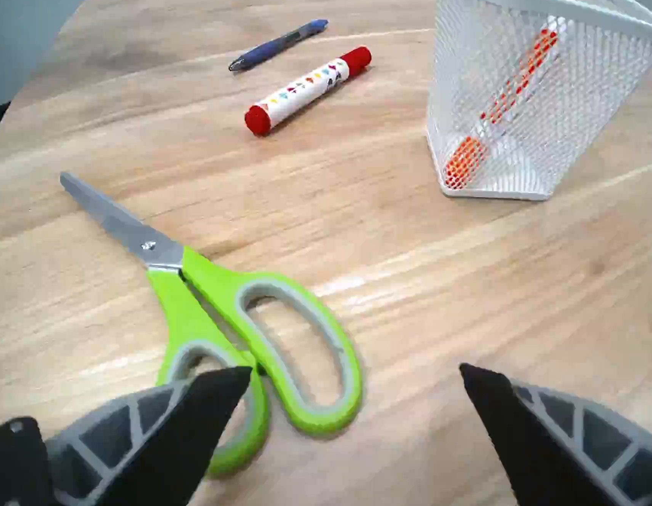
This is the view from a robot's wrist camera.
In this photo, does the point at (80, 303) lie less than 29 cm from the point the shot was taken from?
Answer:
Yes
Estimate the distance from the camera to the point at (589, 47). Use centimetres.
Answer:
12.7 cm
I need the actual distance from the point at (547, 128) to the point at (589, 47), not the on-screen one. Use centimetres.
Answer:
4.4 cm
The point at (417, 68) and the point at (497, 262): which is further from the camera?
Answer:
The point at (417, 68)
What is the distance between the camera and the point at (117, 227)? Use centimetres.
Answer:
18.2 cm
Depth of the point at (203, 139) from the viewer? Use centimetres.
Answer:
24.2 cm
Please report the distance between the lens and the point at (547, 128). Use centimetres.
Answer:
16.5 cm
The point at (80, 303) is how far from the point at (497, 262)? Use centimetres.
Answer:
19.8 cm
